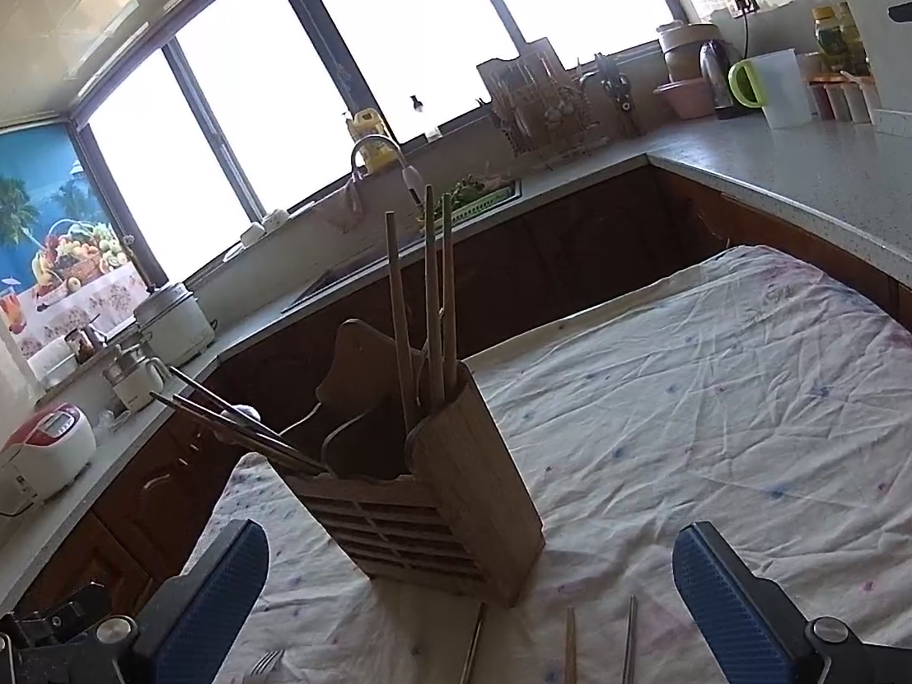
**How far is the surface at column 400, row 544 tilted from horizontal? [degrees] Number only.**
90

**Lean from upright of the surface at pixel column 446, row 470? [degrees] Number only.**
1

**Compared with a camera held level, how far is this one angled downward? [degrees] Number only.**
20

